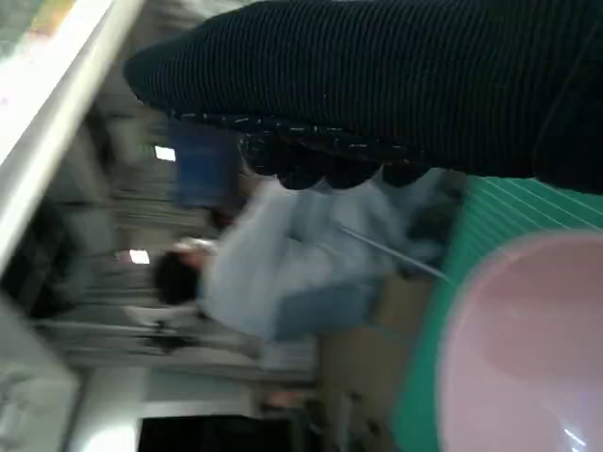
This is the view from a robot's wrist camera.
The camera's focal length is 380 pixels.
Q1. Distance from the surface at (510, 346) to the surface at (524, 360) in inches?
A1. 0.5 inches

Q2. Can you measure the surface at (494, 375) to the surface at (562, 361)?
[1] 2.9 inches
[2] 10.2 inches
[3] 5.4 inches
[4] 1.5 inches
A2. 4

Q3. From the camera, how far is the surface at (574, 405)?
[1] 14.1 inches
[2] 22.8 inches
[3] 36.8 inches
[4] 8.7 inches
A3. 4

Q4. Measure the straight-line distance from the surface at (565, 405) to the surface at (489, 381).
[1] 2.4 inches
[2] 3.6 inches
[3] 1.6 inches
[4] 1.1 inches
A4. 3

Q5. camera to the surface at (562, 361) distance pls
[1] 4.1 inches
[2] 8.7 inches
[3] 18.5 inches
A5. 2

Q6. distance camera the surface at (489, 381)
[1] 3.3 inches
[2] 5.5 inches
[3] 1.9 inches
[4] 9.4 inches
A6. 4

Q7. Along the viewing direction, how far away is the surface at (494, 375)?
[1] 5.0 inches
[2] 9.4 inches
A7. 2

